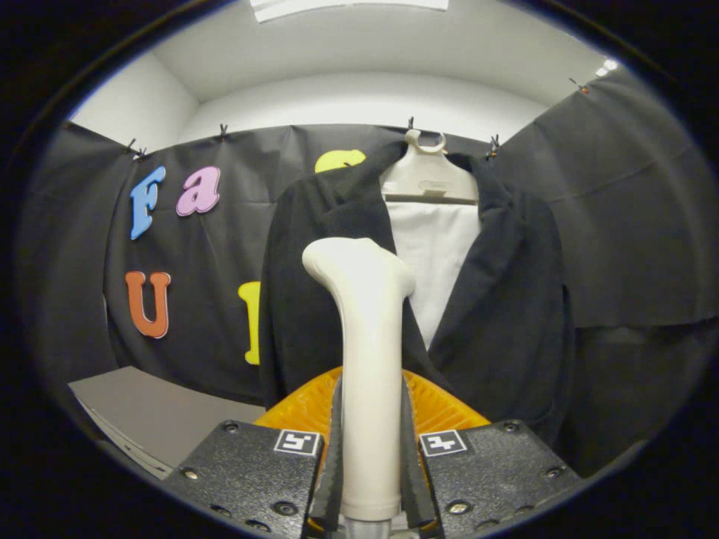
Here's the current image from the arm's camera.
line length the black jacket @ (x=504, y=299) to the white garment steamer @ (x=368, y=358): 19.9 centimetres
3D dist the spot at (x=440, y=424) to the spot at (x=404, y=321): 14.3 centimetres
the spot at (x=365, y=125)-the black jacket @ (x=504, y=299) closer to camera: the black jacket @ (x=504, y=299)
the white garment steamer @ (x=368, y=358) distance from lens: 11.2 centimetres
